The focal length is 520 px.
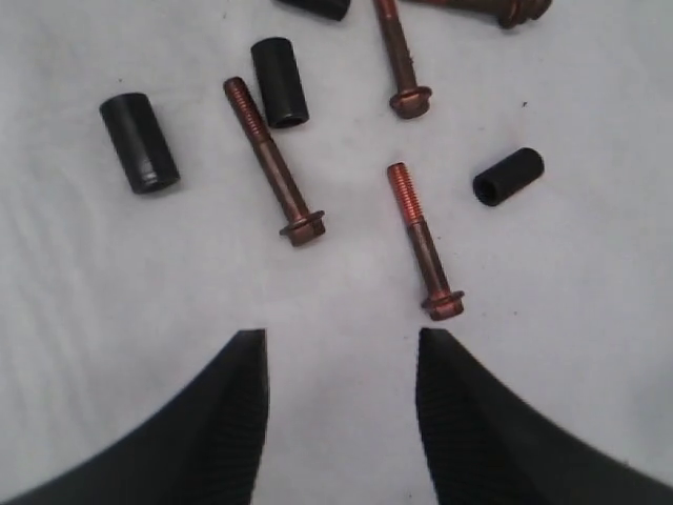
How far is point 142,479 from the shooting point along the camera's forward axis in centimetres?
6.4

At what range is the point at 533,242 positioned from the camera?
254 mm

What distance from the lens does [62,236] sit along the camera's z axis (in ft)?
0.57

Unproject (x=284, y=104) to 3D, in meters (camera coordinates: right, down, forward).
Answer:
(-0.020, -0.047, 0.196)

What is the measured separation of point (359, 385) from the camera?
0.21 meters

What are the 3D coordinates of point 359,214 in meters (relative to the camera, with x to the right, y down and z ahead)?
(0.009, -0.007, 0.219)

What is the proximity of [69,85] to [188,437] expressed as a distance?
15.2cm

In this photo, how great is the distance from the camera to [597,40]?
0.947ft

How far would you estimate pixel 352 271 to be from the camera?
0.21 metres

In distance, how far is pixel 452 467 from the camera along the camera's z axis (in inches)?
3.64

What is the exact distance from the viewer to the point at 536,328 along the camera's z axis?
0.813 ft

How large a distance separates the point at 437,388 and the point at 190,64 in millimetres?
156

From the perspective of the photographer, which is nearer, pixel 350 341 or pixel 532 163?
pixel 350 341

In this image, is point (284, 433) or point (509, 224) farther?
point (509, 224)

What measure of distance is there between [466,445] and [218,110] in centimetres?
15.8

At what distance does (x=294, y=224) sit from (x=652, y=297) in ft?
0.68

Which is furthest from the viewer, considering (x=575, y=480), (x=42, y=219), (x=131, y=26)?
(x=131, y=26)

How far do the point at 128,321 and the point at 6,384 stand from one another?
0.04 meters

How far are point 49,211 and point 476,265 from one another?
0.17 m

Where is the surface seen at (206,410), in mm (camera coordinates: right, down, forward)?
(-20, 28, 82)

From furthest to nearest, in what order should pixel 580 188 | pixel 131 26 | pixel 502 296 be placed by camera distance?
1. pixel 580 188
2. pixel 502 296
3. pixel 131 26

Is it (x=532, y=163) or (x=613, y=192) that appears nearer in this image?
(x=532, y=163)

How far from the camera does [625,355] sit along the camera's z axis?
0.878 ft
